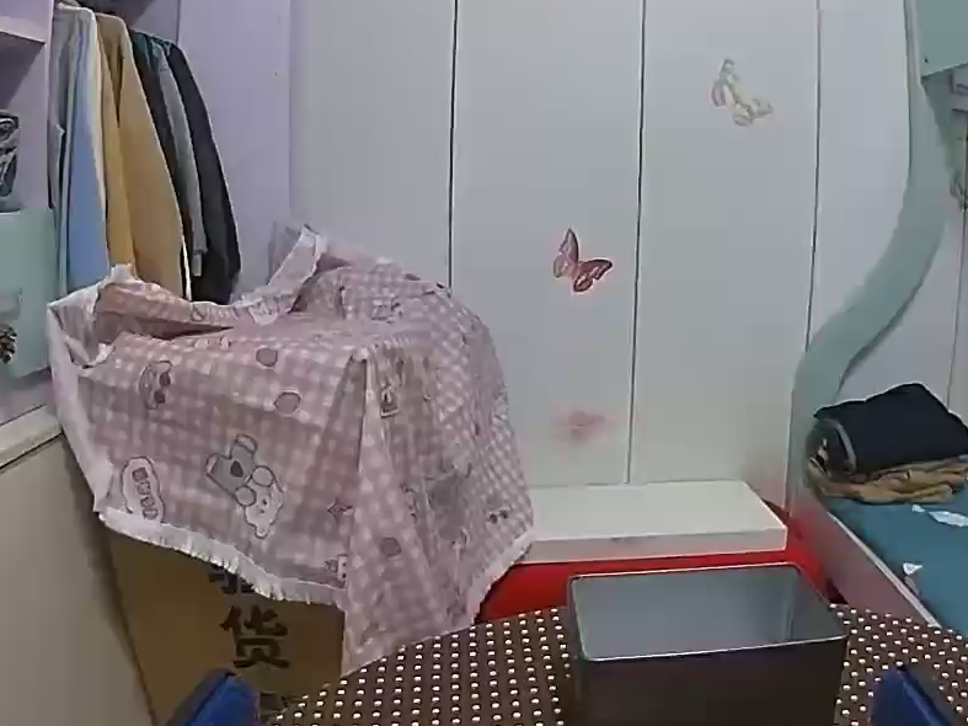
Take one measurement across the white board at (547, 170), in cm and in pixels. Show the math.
Physical size ≈ 39.6 cm
Opposite edges: (453, 167), (639, 173)
Size in the image = √((639 - 453)² + (173 - 167)²) = 186 px
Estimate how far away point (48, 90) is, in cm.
86.1
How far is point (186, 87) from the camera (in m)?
1.22
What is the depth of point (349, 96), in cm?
145.0
